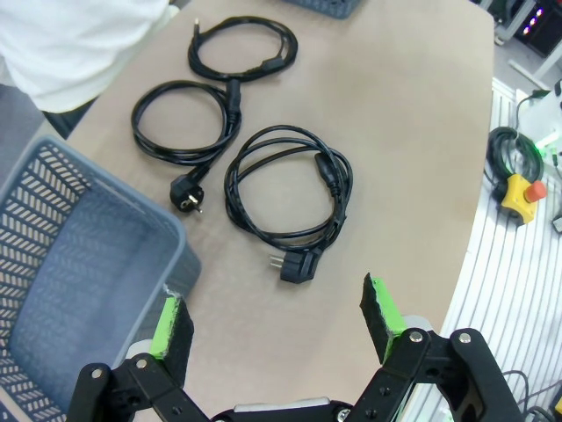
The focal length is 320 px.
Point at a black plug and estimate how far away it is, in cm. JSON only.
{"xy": [297, 265], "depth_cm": 33.8}
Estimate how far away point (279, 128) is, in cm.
39.9
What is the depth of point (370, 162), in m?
0.415
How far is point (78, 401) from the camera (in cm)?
7.0
